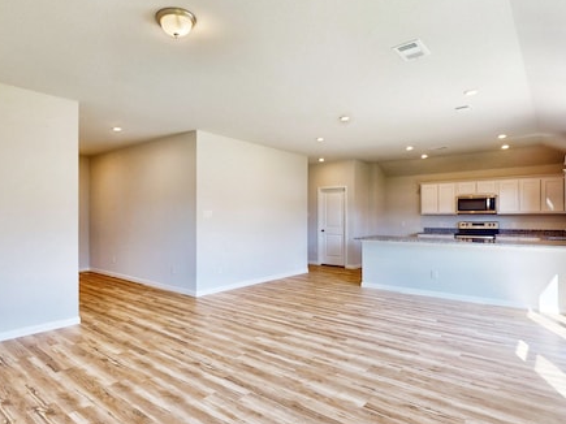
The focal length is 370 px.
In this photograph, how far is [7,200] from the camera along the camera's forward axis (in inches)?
132

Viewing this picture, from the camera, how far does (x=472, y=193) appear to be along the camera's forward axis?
325 inches

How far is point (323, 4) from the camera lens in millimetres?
2322

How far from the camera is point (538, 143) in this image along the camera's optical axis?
7119 mm

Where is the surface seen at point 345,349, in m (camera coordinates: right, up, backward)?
(0.55, -1.26, -3.50)

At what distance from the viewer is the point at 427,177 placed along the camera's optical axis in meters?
9.17

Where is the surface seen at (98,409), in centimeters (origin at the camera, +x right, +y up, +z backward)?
(-119, -127, -223)

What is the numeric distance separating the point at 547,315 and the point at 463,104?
282cm

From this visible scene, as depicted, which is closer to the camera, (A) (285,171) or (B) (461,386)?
(B) (461,386)

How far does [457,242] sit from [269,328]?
347 centimetres

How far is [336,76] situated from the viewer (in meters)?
3.49

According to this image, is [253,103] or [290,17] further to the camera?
[253,103]

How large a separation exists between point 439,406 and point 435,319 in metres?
2.26

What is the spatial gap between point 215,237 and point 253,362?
9.74ft

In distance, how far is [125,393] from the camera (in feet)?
8.05

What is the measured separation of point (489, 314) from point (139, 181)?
5.58 meters

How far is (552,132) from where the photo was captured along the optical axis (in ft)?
19.6

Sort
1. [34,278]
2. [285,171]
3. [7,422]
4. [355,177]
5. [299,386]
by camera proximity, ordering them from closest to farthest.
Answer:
[7,422] → [299,386] → [34,278] → [285,171] → [355,177]

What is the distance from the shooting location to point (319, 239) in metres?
9.37

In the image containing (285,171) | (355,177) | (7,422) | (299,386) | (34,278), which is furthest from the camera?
(355,177)

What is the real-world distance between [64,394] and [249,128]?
160 inches

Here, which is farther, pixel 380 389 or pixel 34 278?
pixel 34 278

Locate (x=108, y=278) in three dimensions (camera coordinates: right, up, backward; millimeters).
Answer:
(-3333, -1276, -6653)
